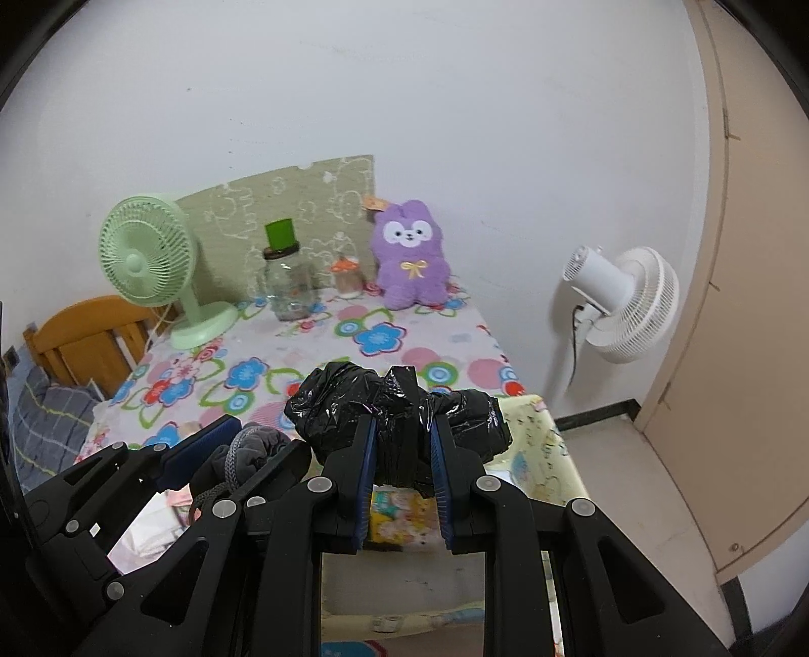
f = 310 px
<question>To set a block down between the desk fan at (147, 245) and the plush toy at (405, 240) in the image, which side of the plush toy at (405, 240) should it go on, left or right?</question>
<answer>Left.</answer>
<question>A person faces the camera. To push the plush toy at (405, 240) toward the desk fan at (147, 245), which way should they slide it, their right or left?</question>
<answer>Right.</answer>
